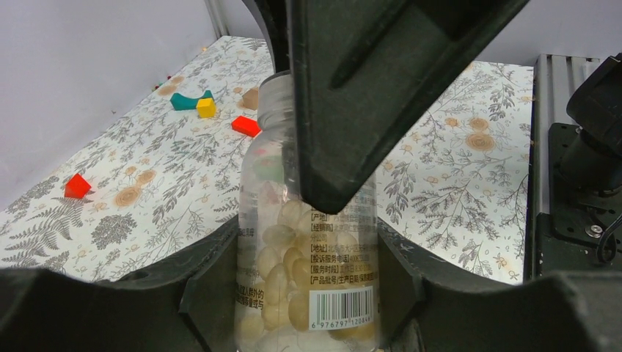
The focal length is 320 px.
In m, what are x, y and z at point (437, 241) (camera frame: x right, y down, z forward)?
(0.145, 0.072, 0.364)

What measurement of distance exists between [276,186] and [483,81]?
1.911 feet

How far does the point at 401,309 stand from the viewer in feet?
0.27

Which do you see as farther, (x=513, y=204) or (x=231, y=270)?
(x=513, y=204)

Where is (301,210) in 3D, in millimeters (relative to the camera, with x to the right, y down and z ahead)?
(-3, 9, 94)

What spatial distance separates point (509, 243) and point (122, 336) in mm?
396

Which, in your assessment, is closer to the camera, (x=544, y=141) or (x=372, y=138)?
(x=372, y=138)

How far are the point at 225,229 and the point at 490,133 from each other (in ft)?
1.54

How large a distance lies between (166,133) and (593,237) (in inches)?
24.77

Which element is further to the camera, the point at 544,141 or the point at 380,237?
the point at 544,141

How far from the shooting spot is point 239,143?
523mm

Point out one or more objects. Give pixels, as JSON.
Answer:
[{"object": "clear pill bottle", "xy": [293, 242]}]

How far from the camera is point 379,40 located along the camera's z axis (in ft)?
0.26

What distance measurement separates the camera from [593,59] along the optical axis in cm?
56.0

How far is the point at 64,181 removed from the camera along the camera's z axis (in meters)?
0.52

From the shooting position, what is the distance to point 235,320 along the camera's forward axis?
10.6 cm

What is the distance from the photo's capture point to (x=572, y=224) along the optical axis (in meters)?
0.35

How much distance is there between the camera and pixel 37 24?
0.49 m
